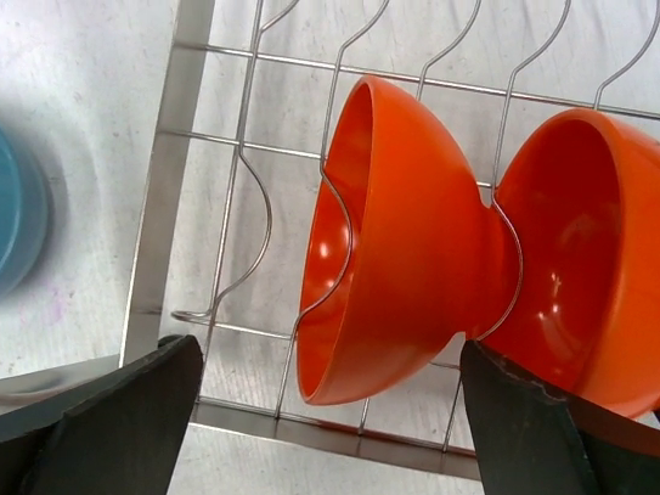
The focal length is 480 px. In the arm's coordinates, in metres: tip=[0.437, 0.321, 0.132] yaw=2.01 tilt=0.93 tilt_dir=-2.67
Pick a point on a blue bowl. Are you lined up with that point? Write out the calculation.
Blue bowl: at (4, 207)
Going straight down, the gripper lands at: (329, 351)
Offset right in the image ≈ -0.196 m
Offset up in the image ≈ 0.072 m
Image right, in the arm's axes = (cos(yaw), sin(yaw)) = (cos(2.01), sin(2.01)) = (-0.425, 0.905)
Image up, in the arm's axes = (-sin(yaw), cos(yaw)) = (-0.905, -0.425)
Move = offset right × image right + offset up × image up = -0.196 × (-0.425, 0.905) + 0.072 × (-0.905, -0.425) = (0.018, -0.208) m
Goal = tip + move = (0.437, 0.321) + (0.018, -0.208) = (0.455, 0.113) m
Length of the move = √(0.018² + (-0.208)²) = 0.209 m
Lined up (within 0.02 m)? 0.209 ≥ 0.02, so no
